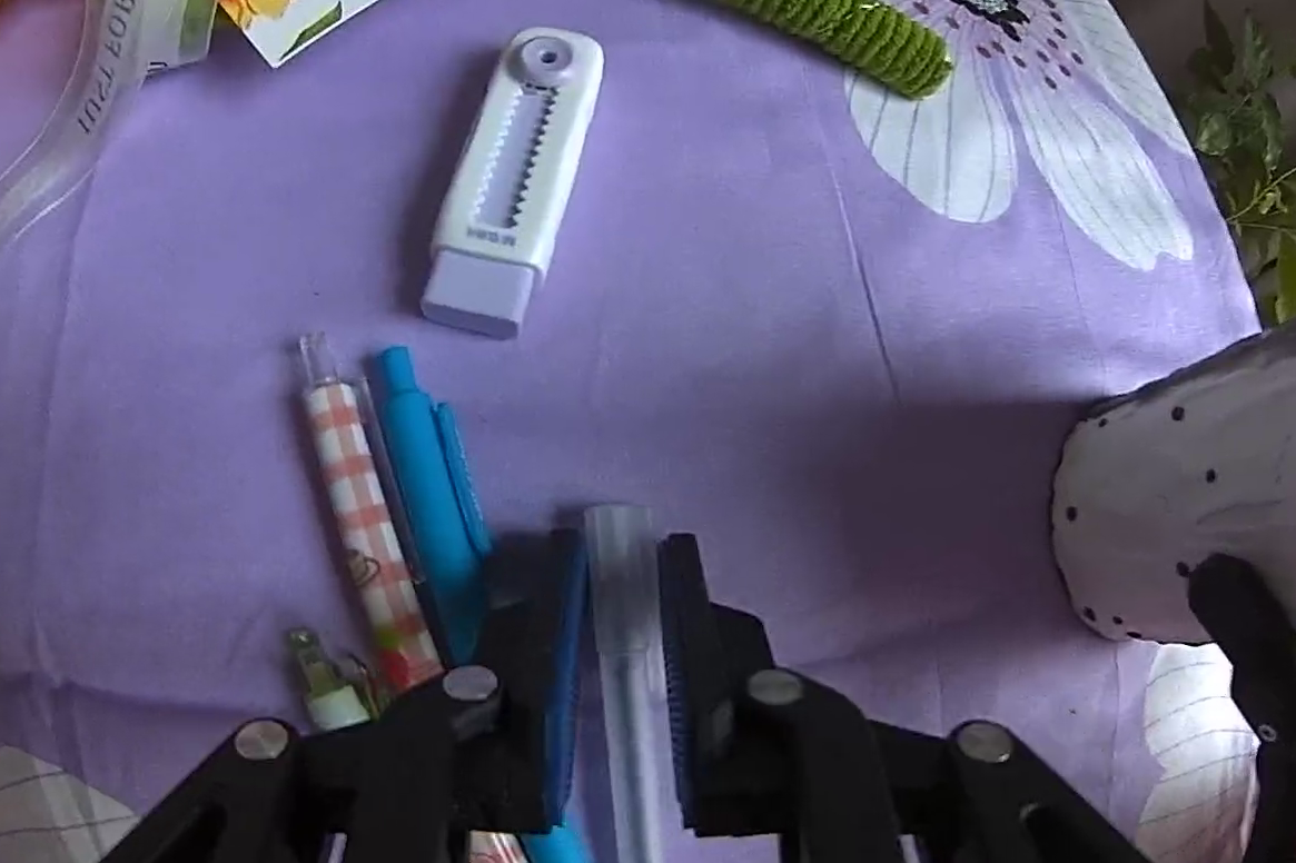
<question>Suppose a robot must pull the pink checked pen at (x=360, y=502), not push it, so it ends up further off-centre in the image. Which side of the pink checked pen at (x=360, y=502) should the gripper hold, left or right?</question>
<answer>left</answer>
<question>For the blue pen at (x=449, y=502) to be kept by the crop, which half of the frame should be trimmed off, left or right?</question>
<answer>right</answer>
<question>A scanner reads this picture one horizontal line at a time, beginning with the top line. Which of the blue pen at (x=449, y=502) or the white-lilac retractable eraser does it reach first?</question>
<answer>the white-lilac retractable eraser</answer>
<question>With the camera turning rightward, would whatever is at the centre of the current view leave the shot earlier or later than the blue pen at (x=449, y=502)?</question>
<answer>later</answer>
